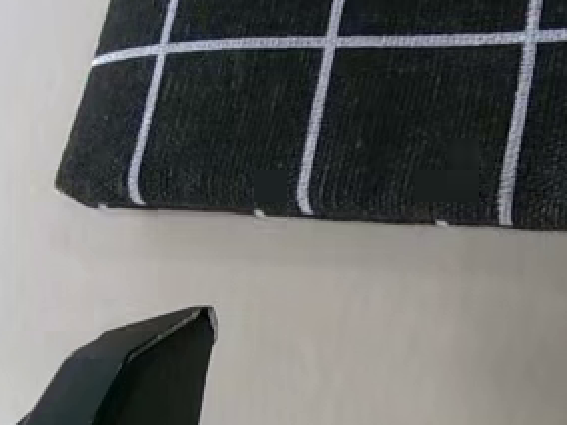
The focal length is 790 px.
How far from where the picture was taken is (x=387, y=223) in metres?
0.128

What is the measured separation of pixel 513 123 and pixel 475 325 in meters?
0.032

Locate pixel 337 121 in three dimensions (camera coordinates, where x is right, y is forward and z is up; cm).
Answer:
(0.9, 13.4, 1.5)

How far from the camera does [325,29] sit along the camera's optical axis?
0.142 meters

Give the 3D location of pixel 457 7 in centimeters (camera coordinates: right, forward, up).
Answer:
(2.8, 12.8, 3.3)

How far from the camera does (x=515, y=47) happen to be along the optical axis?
119mm

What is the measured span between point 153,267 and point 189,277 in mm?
10

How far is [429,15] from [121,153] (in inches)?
2.59

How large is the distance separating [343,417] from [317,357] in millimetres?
12

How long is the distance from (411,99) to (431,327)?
0.037 m

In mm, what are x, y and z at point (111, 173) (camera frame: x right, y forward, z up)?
(-32, 161, 7)

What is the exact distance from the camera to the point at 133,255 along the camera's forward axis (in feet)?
0.546

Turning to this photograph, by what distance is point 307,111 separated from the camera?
13.9 cm

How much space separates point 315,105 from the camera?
138 millimetres

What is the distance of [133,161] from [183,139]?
0.48 inches

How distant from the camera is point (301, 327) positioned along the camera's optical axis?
138 mm

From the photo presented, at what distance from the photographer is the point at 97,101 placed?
172 mm

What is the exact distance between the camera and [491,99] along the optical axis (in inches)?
4.68
